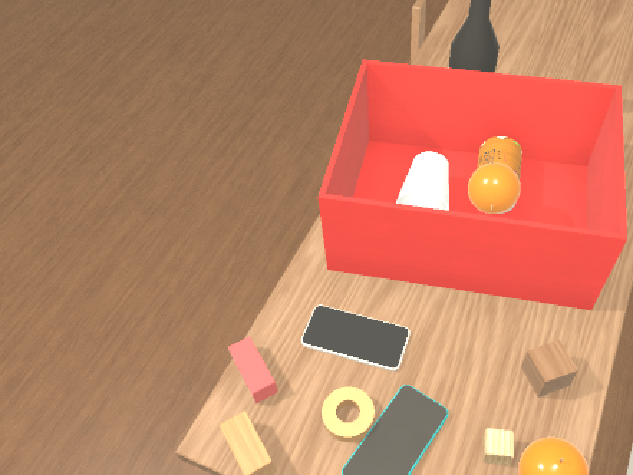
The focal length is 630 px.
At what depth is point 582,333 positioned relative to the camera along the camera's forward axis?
882 mm

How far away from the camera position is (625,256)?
95.6cm

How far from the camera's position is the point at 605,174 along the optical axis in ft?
3.03

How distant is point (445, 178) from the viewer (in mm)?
999

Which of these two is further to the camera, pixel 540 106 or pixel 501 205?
pixel 540 106

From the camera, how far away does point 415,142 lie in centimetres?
113.3

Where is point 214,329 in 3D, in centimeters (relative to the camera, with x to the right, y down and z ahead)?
(-32.5, 29.4, 203.1)

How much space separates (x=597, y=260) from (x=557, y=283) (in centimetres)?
7.5

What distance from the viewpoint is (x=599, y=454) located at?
1670 millimetres

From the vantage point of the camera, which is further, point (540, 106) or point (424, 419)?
point (540, 106)

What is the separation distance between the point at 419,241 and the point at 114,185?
1841 mm

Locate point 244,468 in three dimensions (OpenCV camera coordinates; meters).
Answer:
(-0.088, 0.283, 0.767)

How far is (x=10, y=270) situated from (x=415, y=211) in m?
1.86

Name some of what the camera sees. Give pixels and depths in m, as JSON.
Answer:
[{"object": "cube", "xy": [549, 368], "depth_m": 0.803}, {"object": "cup", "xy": [427, 180], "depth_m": 0.976}]

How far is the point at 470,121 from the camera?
1063 millimetres

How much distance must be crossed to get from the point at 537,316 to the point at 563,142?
1.055ft

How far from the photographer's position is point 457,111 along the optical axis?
1.05 m
